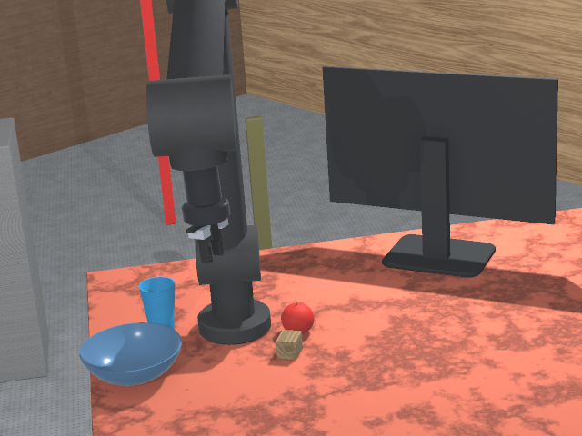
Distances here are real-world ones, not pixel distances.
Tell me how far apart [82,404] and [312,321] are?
1633 mm

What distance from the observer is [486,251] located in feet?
8.504

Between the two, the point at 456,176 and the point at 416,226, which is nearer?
the point at 456,176

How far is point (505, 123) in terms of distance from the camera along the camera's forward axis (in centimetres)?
241.8

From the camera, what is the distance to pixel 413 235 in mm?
2696

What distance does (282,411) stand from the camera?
205.4 centimetres

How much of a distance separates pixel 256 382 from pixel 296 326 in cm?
17.4

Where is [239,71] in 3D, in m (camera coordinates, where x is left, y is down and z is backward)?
(0.293, -0.836, -6.737)

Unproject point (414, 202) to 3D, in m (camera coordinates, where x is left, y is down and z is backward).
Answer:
(-0.268, -0.035, -2.573)

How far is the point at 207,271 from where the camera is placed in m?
2.245

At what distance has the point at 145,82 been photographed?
6.330 meters

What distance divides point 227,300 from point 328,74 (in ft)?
1.876

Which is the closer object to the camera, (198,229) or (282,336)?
(198,229)

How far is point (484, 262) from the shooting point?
253.7cm

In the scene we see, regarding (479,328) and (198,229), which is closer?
(198,229)

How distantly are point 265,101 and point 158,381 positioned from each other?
4571 millimetres

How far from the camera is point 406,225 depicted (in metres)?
4.874
